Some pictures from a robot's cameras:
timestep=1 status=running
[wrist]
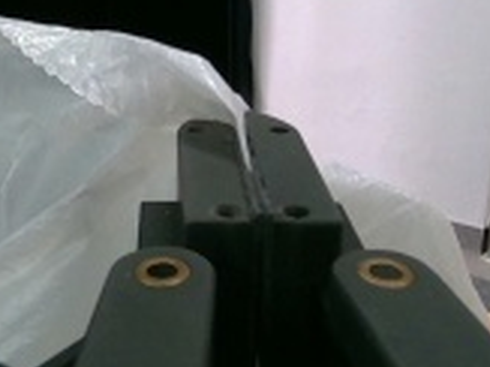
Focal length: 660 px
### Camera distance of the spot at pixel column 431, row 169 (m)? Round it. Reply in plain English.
In this image, the depth of the spot at pixel column 431, row 169 is roughly 1.9 metres.

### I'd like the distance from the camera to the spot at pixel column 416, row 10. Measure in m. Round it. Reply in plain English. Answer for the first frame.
The distance between the lens and the spot at pixel column 416, row 10 is 1.8 metres.

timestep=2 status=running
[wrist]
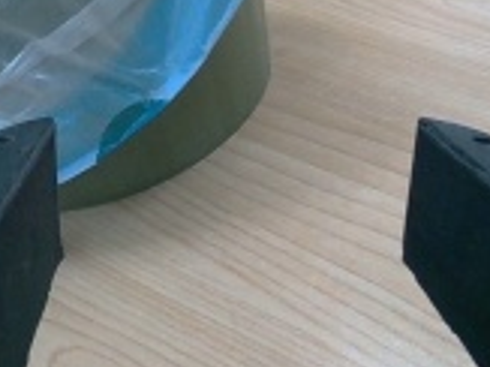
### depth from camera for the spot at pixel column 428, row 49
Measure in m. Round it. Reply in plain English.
The depth of the spot at pixel column 428, row 49 is 0.3 metres.

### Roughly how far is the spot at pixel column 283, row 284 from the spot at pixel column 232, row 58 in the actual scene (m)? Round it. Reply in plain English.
Going straight from the spot at pixel column 283, row 284 to the spot at pixel column 232, row 58 covers 0.1 metres.

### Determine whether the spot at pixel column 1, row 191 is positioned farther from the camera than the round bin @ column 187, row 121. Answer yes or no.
no

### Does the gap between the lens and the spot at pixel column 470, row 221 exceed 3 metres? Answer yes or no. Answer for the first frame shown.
no

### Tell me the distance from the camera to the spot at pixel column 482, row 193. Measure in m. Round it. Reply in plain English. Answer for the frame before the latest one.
The depth of the spot at pixel column 482, row 193 is 1.8 metres.

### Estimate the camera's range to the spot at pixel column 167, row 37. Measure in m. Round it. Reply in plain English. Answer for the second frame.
The spot at pixel column 167, row 37 appears at a camera distance of 0.2 metres.

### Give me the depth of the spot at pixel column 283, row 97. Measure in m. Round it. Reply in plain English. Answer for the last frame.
The depth of the spot at pixel column 283, row 97 is 0.3 metres.

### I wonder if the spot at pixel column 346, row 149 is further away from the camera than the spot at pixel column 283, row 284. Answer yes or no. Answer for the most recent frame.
yes

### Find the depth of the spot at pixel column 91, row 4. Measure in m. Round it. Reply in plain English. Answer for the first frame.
The z-distance from the camera to the spot at pixel column 91, row 4 is 1.6 metres.

